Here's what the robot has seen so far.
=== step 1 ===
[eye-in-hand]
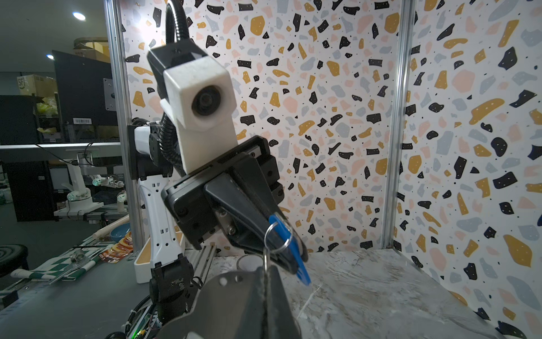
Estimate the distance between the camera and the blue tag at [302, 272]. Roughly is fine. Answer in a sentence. From the lens, the blue tag at [302, 272] is about 11 centimetres away.
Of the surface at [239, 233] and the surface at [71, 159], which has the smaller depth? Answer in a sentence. Looking at the surface at [239, 233] and the surface at [71, 159], the camera sits closer to the surface at [239, 233].
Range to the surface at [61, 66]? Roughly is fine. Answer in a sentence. The distance from the camera to the surface at [61, 66] is 66 centimetres.
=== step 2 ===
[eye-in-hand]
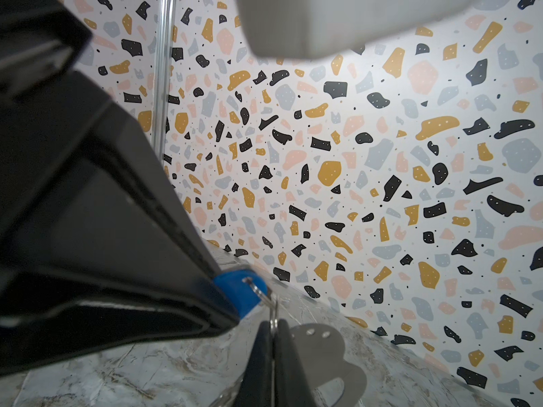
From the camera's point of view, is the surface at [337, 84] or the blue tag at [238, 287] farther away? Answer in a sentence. In this photo, of the blue tag at [238, 287] and the surface at [337, 84], the more distant one is the surface at [337, 84].
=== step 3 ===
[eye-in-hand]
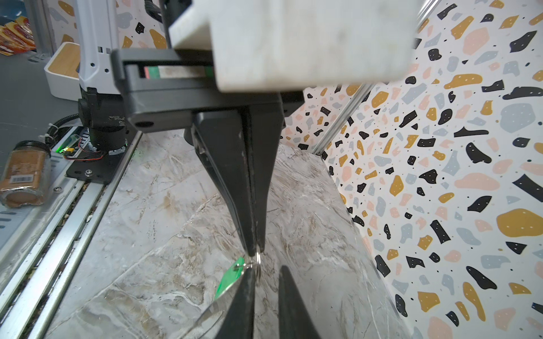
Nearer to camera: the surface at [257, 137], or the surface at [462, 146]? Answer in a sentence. Between the surface at [257, 137] and the surface at [462, 146], the one that comes first in depth is the surface at [257, 137].
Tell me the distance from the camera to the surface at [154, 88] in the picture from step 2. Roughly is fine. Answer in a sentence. The estimated depth of the surface at [154, 88] in the picture from step 2 from the camera is 73 centimetres.
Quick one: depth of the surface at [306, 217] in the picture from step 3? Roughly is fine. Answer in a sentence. Measured from the camera, the surface at [306, 217] in the picture from step 3 is 60 centimetres away.
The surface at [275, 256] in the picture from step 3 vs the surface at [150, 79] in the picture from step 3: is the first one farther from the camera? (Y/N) Y
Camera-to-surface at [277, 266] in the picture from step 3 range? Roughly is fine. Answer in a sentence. The camera's distance to the surface at [277, 266] in the picture from step 3 comes out to 44 centimetres.
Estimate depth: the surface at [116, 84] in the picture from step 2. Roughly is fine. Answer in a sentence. In camera coordinates, the surface at [116, 84] in the picture from step 2 has a depth of 64 centimetres.
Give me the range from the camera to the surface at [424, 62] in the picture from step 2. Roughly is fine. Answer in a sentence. The depth of the surface at [424, 62] in the picture from step 2 is 47 centimetres.
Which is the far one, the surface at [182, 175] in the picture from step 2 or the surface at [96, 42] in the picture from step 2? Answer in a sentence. Of the two, the surface at [182, 175] in the picture from step 2 and the surface at [96, 42] in the picture from step 2, the farther is the surface at [182, 175] in the picture from step 2.
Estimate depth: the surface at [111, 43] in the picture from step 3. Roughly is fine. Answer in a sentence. The surface at [111, 43] in the picture from step 3 is at a depth of 31 centimetres.
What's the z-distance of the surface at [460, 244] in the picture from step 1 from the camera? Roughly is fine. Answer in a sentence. The image puts the surface at [460, 244] in the picture from step 1 at a depth of 54 centimetres.
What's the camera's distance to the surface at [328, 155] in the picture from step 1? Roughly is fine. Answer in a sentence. From the lens, the surface at [328, 155] in the picture from step 1 is about 78 centimetres away.
